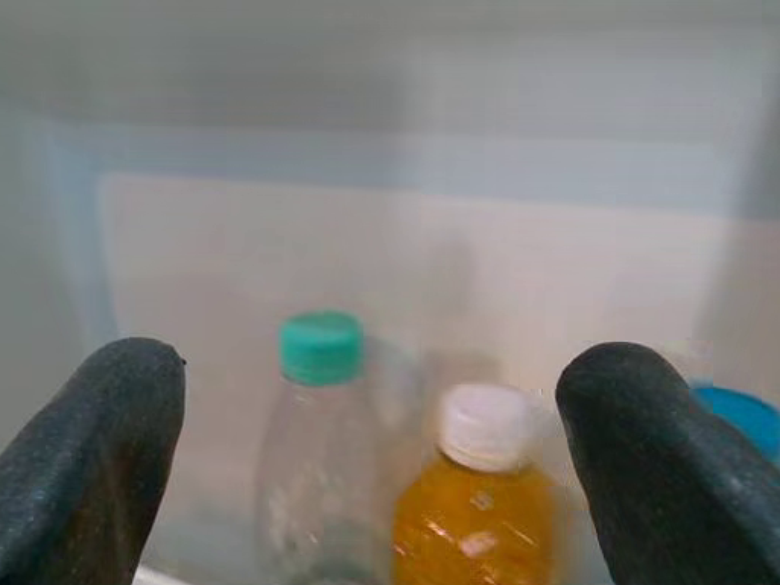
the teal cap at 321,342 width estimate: 1.1 inches.
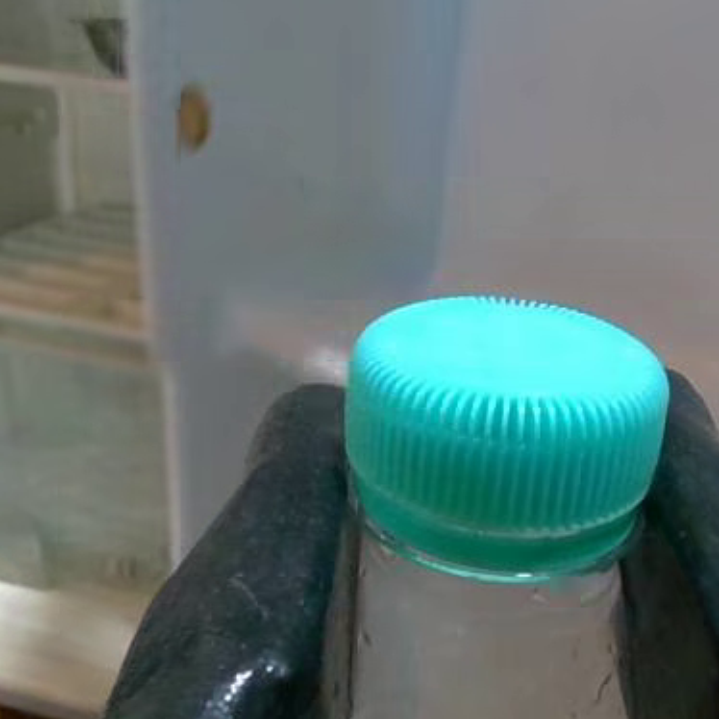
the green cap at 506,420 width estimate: 1.1 inches.
